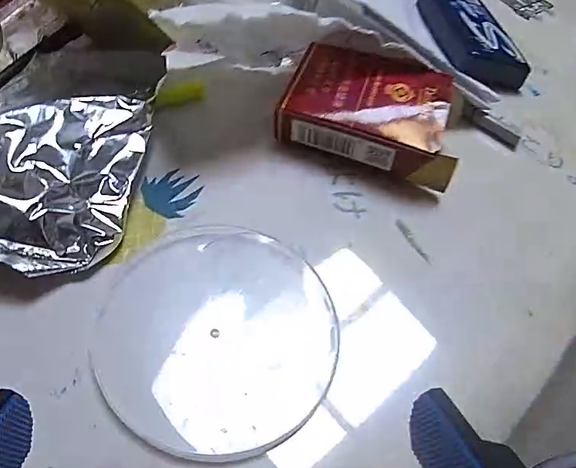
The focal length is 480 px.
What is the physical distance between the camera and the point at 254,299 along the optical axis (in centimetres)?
18.2

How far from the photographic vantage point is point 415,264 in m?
0.199

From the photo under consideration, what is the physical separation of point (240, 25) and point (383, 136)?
0.077 metres

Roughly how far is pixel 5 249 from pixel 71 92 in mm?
84

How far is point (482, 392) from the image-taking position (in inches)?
6.70

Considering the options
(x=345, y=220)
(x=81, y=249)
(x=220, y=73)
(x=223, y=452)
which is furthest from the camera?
(x=220, y=73)

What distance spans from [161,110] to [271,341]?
135 mm

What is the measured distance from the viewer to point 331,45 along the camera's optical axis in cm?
21.7

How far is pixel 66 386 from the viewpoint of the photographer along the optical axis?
0.154 meters

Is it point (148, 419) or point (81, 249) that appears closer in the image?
point (148, 419)

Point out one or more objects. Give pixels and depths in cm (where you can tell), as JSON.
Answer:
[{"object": "red cigarette box", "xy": [362, 106], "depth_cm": 20.7}, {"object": "clear round lid", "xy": [214, 341]}]

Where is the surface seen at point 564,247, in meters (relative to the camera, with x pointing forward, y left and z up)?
(0.215, -0.143, -0.004)

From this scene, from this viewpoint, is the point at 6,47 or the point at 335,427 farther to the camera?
the point at 6,47

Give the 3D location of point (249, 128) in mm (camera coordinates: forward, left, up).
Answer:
(233, 18, 53)

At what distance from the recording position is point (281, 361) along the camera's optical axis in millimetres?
170

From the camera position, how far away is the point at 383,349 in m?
0.176

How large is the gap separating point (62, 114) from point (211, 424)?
146mm

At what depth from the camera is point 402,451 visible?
0.509 ft
